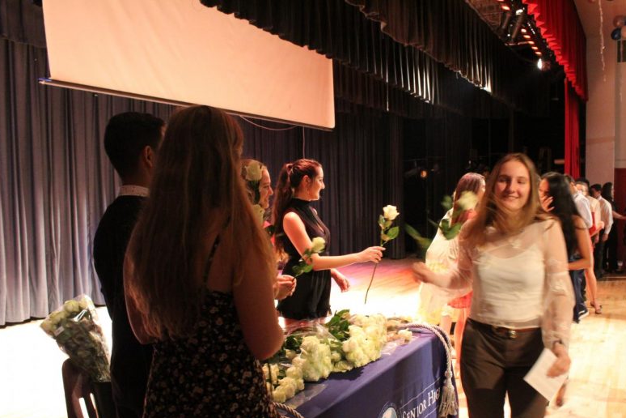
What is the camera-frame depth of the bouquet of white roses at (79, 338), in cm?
197.0
